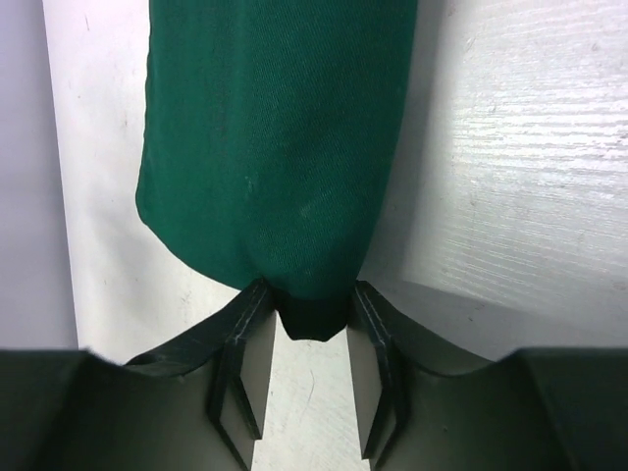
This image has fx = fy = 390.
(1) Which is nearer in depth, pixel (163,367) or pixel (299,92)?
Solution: Pixel (163,367) is closer.
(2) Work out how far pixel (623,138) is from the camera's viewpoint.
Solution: 3.5 inches, roughly.
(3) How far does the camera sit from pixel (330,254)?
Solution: Looks like 5.0 inches.
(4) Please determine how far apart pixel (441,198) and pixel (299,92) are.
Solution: 2.2 inches
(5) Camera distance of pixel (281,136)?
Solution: Roughly 4.8 inches from the viewpoint.
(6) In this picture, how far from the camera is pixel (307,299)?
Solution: Looks like 5.3 inches.
